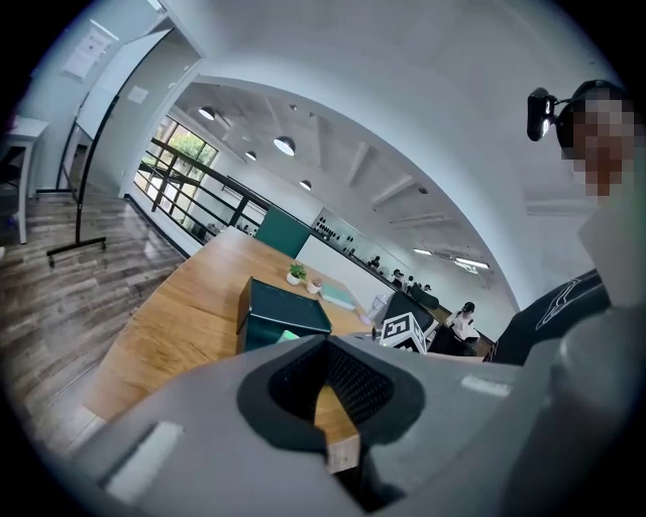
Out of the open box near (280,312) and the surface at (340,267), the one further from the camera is the surface at (340,267).
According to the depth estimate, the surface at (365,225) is 21.0 ft from the camera.
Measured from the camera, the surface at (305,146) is 14.5 ft away.
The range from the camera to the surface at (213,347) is 0.7 ft.
